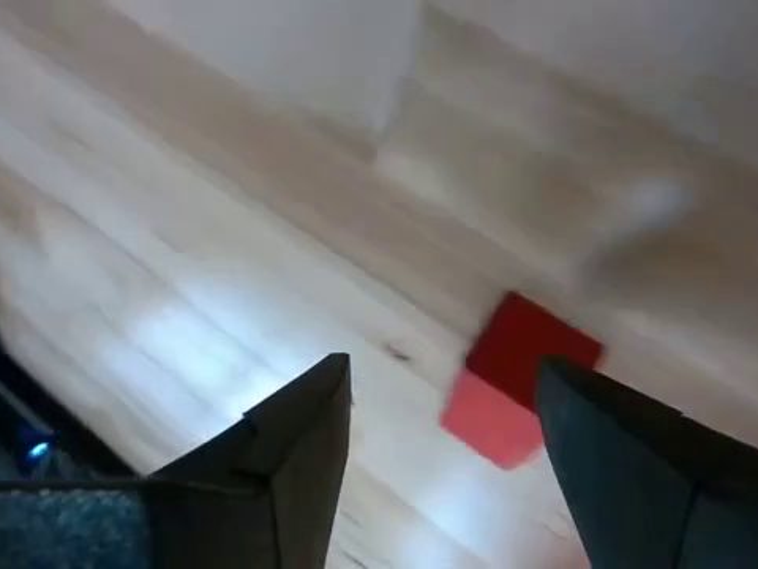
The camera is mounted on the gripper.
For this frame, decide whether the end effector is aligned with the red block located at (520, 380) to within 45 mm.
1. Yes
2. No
1. Yes
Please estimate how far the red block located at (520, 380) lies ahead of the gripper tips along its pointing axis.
2.0 cm
